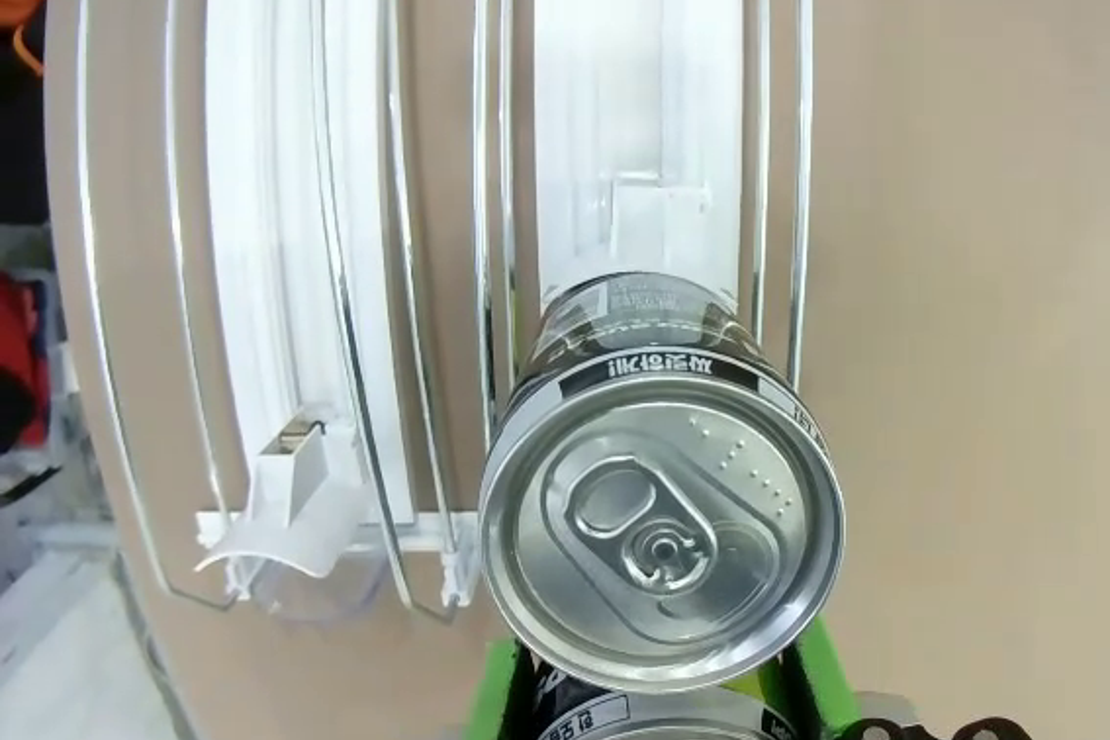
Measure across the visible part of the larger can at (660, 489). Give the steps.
Physical size ≈ 5.4 cm
Opposite edges: (502, 424), (836, 563)
Size in the image = √((836 - 502)² + (563 - 424)²) = 362 px
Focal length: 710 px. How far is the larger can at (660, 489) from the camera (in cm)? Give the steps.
Distance from the camera = focal length · physical size / size in the image = 710 · 5.4 / 362 = 10.6 cm
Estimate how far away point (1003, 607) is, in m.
0.293
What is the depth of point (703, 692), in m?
0.114
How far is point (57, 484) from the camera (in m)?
1.236
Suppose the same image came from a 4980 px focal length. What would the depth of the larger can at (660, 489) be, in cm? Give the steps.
Distance from the camera = focal length · physical size / size in the image = 4980 · 5.4 / 362 = 74.3 cm
